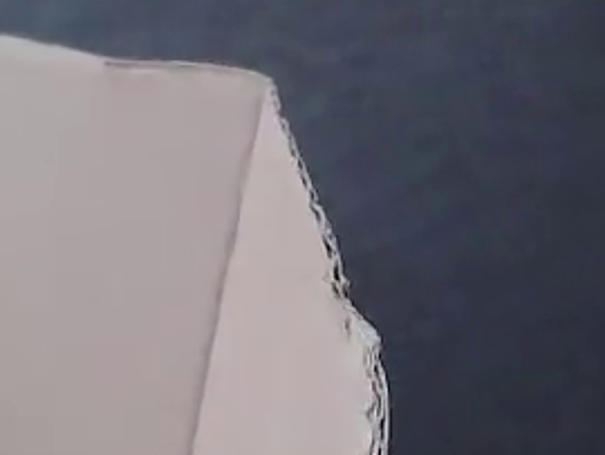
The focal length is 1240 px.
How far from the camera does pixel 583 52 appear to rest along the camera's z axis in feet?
1.359

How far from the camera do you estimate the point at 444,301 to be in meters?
0.357

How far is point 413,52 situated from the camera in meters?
0.428

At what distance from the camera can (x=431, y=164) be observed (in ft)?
1.284

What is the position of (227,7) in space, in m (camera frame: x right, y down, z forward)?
(-0.028, -0.084, 0.461)

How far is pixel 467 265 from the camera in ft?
1.192

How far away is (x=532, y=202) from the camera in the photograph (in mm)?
375

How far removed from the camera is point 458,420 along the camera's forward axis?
0.330 m

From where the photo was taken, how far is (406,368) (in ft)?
1.128

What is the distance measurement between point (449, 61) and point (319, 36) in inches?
1.97

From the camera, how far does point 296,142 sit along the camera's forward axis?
16.14 inches

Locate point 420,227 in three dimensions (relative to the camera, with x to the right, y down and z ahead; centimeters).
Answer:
(3.6, 0.0, 37.6)

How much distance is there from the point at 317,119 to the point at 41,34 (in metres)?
0.127

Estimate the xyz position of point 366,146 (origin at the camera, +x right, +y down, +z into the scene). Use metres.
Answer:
(0.021, -0.026, 0.402)
